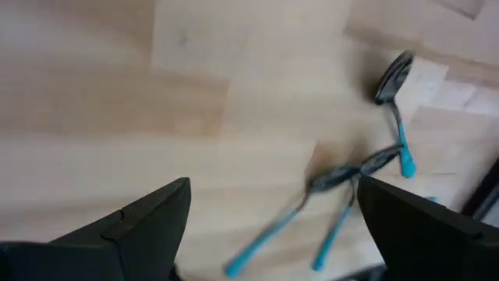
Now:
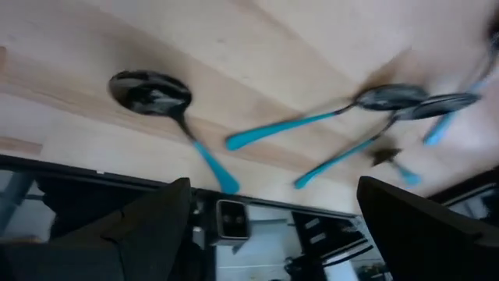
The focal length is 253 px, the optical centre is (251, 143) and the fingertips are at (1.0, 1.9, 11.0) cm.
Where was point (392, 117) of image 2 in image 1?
[352, 182]
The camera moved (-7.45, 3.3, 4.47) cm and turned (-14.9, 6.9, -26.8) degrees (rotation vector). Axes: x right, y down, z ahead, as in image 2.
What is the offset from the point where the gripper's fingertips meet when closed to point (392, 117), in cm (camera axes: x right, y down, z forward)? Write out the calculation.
In image 1: (352, 182)
Lens distortion: small
With the camera's turn undone = (352, 182) rotated by (14.9, -6.9, 26.8) degrees = (305, 150)
Parallax in x = 305 − 392 = -87 px
Pixels from centre = 305 − 251 = 54 px
Depth = (focal length × move right − pixels from centre × move ahead) / parallax = (253 × (-7.45) − 54 × 4.47) / (-87) = (-1884.85 − 241.38) / (-87) = -2126.23 / (-87) = 24.4 cm
Right of the camera = (x − centre x) × depth / focal length = (392 − 251) × 24.4 / 253 = 13.6 cm
Down from the camera = (y − centre y) × depth / focal length = (117 − 143) × 24.4 / 253 = -2.5 cm
From the fingertips = (right, down, depth) − fingertips = (13.6, -2.5, 24.4) − (1.0, 1.9, 11.0) = (12.6, -4.4, 13.4) cm
If I closed now, would that point be between the fingertips? no
